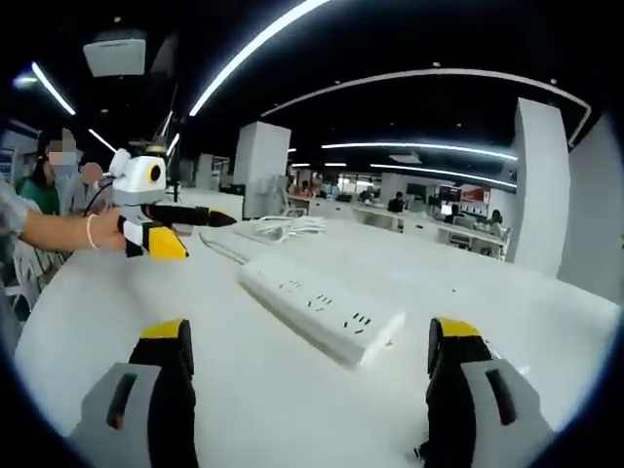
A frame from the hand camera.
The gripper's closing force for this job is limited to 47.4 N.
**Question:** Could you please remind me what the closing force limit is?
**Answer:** 47.4 N

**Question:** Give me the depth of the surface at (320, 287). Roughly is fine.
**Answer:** around 22 cm

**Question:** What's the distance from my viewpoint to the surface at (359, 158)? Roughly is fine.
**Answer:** around 482 cm

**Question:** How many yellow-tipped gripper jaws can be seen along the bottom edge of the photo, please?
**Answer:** There are two yellow-tipped gripper jaws along the bottom edge.

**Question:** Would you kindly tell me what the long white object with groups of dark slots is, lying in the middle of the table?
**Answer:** It is a white power strip.

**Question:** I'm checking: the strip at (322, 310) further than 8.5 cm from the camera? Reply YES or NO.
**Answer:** YES

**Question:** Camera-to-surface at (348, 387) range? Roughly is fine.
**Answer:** around 12 cm

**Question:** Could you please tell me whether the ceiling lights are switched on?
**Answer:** Yes, the ceiling lights are on.

